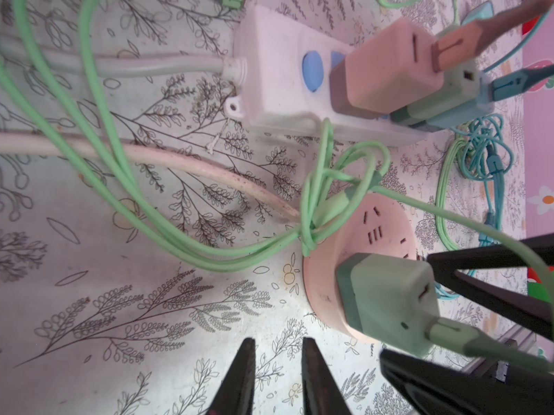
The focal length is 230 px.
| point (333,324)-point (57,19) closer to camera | Point (57,19) |
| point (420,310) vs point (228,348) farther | Point (228,348) |
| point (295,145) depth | 165 millimeters |
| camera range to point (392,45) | 110 millimeters |
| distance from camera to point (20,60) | 92 millimeters |
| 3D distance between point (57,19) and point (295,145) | 126 millimeters |
